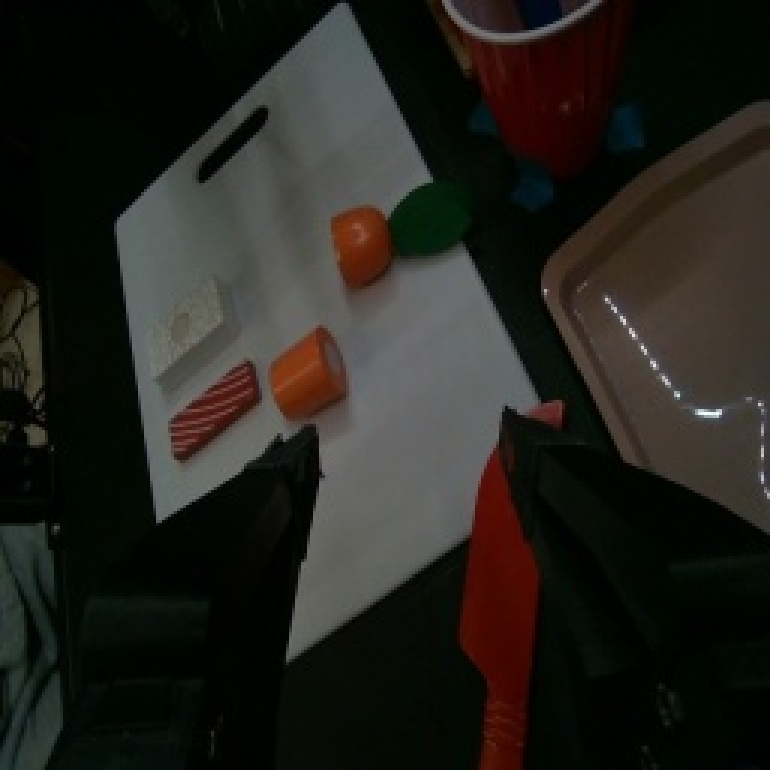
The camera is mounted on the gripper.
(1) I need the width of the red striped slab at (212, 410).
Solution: 0.031 metres.
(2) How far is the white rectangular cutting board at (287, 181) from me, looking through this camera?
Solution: 0.407 metres.
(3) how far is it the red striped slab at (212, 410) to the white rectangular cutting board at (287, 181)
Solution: 0.161 metres.
